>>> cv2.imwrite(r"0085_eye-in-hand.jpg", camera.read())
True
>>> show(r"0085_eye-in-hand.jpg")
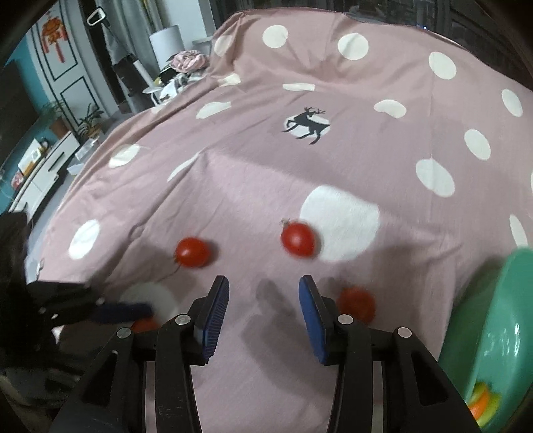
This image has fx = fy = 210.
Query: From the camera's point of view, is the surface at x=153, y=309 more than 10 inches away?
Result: No.
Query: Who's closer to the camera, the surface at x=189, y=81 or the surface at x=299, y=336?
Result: The surface at x=299, y=336.
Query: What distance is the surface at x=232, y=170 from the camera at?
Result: 8 inches.
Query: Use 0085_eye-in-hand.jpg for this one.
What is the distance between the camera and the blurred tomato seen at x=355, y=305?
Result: 5 inches.
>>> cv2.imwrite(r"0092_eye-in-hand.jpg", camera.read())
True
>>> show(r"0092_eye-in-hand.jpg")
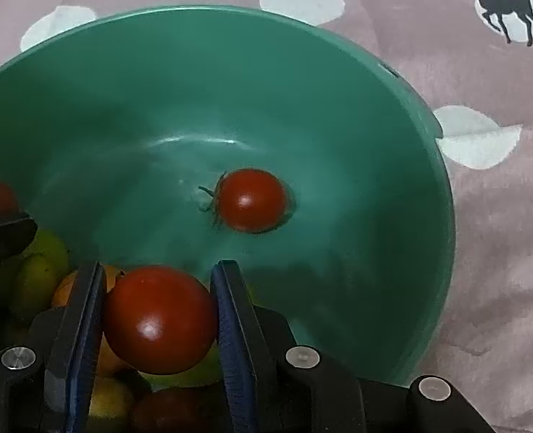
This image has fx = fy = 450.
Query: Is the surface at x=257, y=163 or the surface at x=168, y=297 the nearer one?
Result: The surface at x=168, y=297.
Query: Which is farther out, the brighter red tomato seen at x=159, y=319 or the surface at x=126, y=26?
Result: The surface at x=126, y=26.
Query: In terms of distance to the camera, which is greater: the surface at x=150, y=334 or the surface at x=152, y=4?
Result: The surface at x=152, y=4.
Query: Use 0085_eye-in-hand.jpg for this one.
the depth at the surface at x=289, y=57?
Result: 14 inches.
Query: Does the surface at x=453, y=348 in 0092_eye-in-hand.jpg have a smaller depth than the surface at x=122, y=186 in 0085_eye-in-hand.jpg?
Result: Yes.
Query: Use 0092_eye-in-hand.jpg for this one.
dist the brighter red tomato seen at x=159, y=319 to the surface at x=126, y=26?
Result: 6 inches.
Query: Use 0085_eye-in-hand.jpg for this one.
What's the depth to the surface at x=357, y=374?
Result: 2 inches.
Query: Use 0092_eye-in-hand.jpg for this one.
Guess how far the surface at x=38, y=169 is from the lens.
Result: 8 inches.
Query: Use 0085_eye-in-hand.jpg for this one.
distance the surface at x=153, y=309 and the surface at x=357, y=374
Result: 7 inches.
